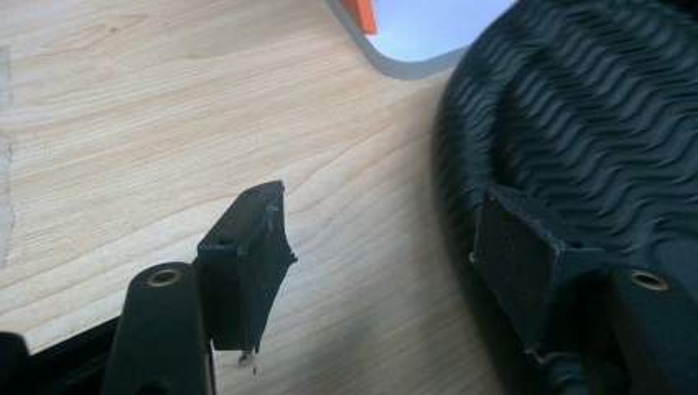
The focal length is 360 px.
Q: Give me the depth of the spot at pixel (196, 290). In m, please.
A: roughly 0.065 m
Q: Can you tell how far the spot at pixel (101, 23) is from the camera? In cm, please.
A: roughly 22.2 cm
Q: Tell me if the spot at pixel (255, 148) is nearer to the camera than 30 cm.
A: yes
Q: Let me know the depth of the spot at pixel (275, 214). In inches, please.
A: roughly 3.7 in
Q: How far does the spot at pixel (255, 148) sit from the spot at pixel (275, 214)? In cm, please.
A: roughly 8.7 cm
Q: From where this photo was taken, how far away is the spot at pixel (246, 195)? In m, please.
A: roughly 0.096 m
